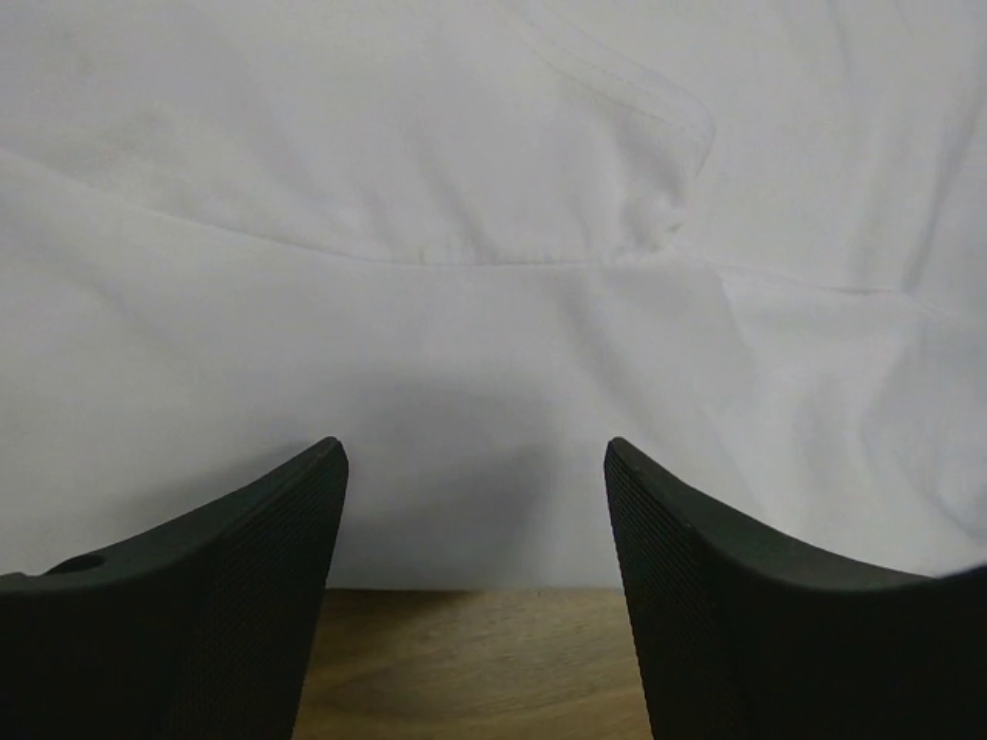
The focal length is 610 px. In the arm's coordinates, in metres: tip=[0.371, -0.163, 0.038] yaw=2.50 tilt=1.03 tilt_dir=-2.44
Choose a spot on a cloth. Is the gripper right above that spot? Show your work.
Cloth: at (443, 235)
Where the gripper would land: (446, 452)
Offset right in the picture ≈ -0.002 m
Offset up in the picture ≈ 0.062 m
Picture right, in the arm's axes = (cos(yaw), sin(yaw)) = (cos(2.50), sin(2.50)) = (-0.801, 0.598)
Picture up, in the arm's axes = (-sin(yaw), cos(yaw)) = (-0.598, -0.801)
Move = offset right · picture right + offset up · picture up = -0.002 · (-0.801, 0.598) + 0.062 · (-0.598, -0.801) = (-0.035, -0.051) m
New position = tip + move = (0.371, -0.163) + (-0.035, -0.051) = (0.336, -0.214) m
Distance to move = √((-0.035)² + (-0.051)²) = 0.062 m
Lined up (within 0.02 m)? 0.062 ≥ 0.02, so no
